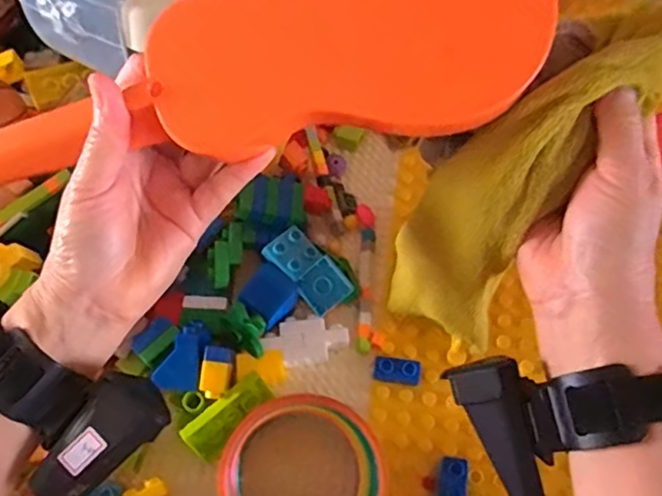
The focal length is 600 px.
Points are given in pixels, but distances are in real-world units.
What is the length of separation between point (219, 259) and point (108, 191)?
0.14m

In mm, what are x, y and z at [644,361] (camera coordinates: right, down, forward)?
(143, 52, 277)

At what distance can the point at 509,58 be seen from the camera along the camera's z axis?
25.7 centimetres

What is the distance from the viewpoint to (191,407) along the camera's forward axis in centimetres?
38.9

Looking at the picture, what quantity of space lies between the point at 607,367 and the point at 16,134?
0.31m

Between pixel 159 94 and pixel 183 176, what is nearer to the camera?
pixel 159 94

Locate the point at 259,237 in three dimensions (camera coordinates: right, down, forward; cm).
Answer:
(-5.2, -0.7, 43.2)

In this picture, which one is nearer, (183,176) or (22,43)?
(183,176)

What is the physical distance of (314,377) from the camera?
41.6 centimetres

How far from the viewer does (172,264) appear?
31.8 centimetres

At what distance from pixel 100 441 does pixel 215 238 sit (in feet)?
0.58

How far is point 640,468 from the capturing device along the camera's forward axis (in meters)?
0.27

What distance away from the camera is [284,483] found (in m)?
0.38

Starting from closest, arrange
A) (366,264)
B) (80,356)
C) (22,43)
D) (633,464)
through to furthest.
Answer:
(633,464), (80,356), (366,264), (22,43)

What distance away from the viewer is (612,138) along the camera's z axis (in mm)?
294

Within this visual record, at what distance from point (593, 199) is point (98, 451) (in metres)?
0.27

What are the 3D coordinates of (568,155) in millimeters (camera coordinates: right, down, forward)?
(114, -44, 297)

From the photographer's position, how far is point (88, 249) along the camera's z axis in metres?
0.29

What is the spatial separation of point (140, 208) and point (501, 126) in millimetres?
191

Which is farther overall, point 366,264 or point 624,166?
point 366,264

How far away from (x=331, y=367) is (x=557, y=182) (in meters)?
0.20

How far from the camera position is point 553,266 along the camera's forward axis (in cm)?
30.0

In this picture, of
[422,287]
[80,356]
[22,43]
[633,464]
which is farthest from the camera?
[22,43]
